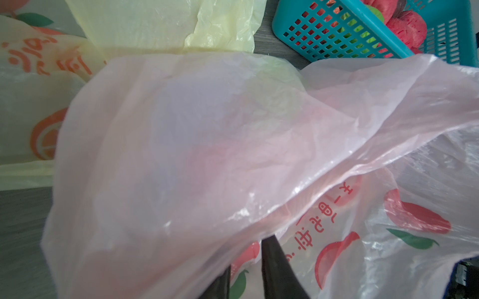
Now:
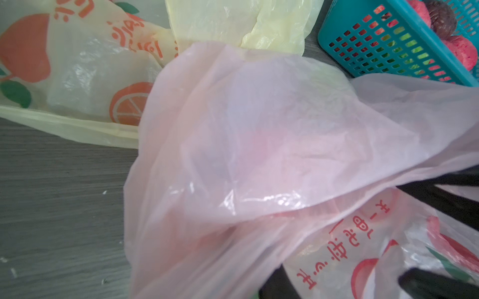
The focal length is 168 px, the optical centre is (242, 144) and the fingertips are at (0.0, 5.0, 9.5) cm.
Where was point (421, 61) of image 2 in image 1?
[371, 45]
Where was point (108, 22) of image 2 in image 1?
[4, 44]
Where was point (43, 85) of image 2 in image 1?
out of view
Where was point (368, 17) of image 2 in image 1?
[314, 5]
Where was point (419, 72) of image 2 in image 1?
[370, 55]
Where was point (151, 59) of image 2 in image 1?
[75, 79]
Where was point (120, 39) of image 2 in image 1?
[23, 64]
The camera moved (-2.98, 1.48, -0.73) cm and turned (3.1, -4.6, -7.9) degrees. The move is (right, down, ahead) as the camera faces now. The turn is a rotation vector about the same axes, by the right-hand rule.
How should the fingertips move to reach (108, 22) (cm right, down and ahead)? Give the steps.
In image 1: (4, 44)
Lens distortion: small
With the camera's turn undone = (4, 44) rotated by (-3.1, 4.6, 7.9) degrees = (60, 38)
Shift in x = 60 - 108 = -48 px
Pixels from centre = 60 - 242 = -182 px
Depth = (focal length * move right - pixels from centre * move ahead) / shift = (168 * (-2.98) - (-182) * (-0.73)) / (-48) = (-500.64 - 132.86) / (-48) = -633.5 / (-48) = 13.2 cm
Right of the camera ~ -10.6 cm
Down from the camera ~ -9.0 cm
Offset = (right, down, depth) - fingertips = (-10.6, -9.0, 13.2) - (0.0, 5.0, 9.5) = (-10.6, -14.0, 3.7) cm
Between the fingers? no
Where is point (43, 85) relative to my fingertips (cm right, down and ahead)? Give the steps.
In image 1: out of view, so can't triangulate
Estimated depth ~ 12.0 cm
Right of the camera ~ -14.3 cm
Down from the camera ~ -4.0 cm
Offset = (right, down, depth) - fingertips = (-14.3, -4.0, 12.0) - (0.0, 5.0, 9.5) = (-14.3, -9.0, 2.5) cm
Between the fingers? no
